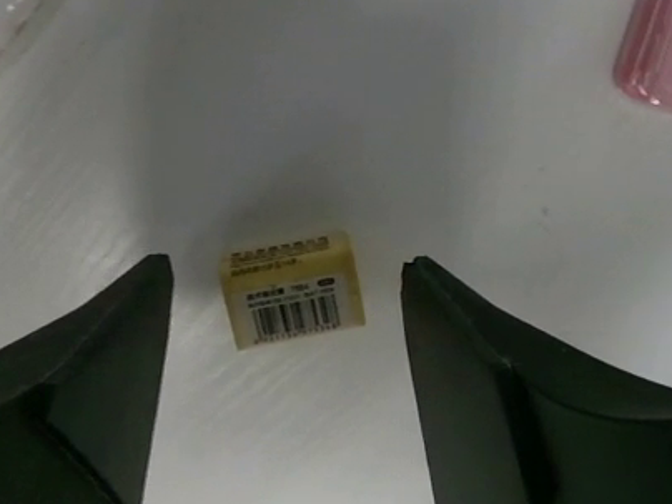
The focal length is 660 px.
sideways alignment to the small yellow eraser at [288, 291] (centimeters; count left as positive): -0.1
